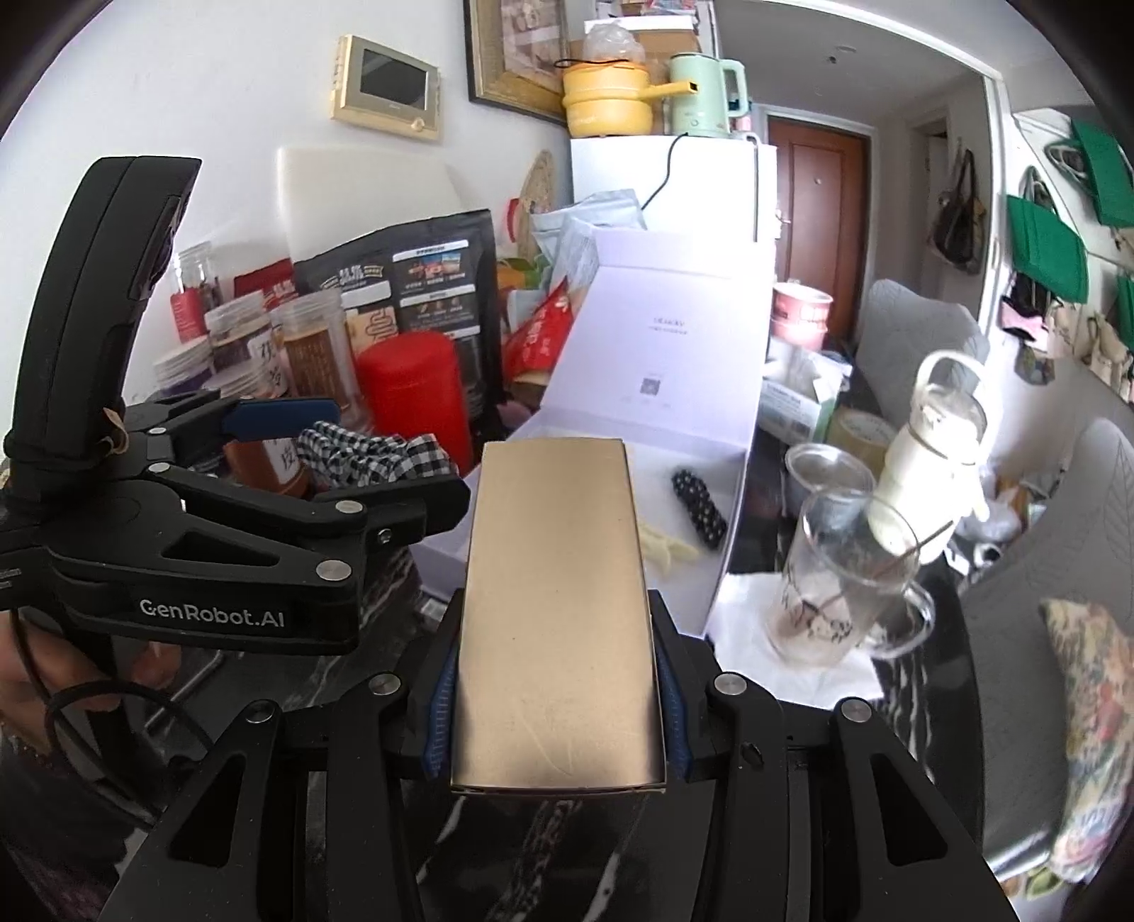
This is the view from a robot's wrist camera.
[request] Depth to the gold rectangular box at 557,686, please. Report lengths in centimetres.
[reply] 8.7
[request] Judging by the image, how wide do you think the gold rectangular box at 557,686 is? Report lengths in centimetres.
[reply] 4.4
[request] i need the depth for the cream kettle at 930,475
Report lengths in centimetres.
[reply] 26.6
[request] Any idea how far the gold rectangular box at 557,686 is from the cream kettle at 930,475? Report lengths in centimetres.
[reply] 36.3
